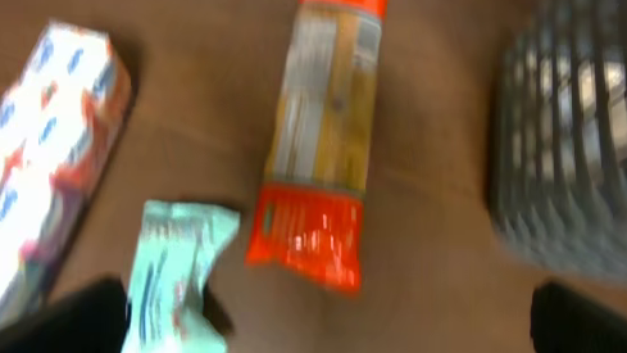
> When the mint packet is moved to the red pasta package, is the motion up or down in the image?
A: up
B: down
A
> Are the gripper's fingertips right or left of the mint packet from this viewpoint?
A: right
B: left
A
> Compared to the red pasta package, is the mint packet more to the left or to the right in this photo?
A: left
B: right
A
